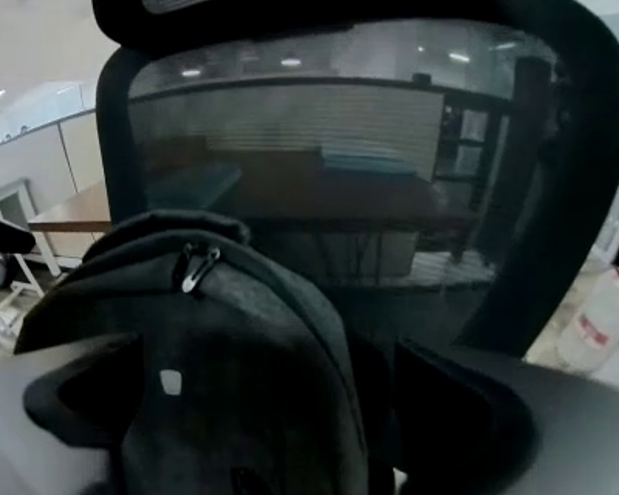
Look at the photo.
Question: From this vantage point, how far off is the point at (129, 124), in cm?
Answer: 22.2 cm

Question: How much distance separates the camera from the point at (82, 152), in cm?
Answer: 76.0 cm

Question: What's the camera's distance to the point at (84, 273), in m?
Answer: 0.137 m

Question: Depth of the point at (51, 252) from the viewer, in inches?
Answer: 42.6 in

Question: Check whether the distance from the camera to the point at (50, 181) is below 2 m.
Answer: yes

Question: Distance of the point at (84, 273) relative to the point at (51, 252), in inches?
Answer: 74.7 in

